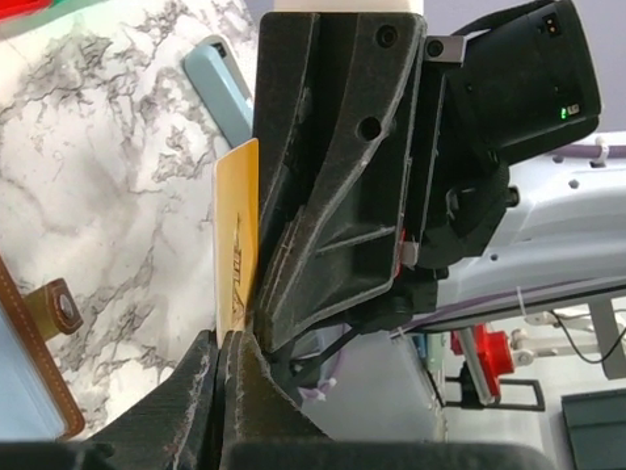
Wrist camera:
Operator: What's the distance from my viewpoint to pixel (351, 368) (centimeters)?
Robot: 65.0 centimeters.
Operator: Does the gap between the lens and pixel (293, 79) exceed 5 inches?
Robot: Yes.
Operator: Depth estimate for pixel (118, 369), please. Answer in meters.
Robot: 0.312 meters.
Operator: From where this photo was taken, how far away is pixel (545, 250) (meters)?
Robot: 0.408 meters.
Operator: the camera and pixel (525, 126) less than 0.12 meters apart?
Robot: No.
